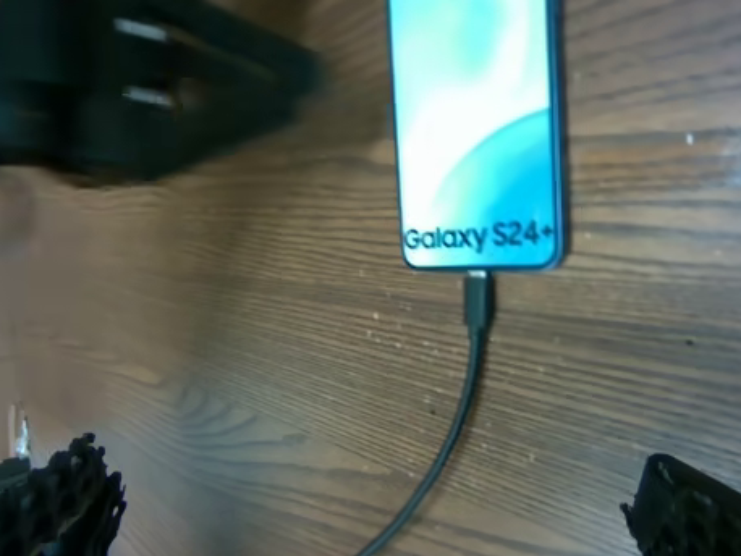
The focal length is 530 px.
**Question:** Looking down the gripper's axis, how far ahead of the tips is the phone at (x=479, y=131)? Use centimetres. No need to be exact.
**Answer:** 14 centimetres or so.

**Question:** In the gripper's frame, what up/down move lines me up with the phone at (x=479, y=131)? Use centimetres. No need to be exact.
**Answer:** Shift 4 centimetres up.

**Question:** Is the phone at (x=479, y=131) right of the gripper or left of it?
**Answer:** The phone at (x=479, y=131)? right.

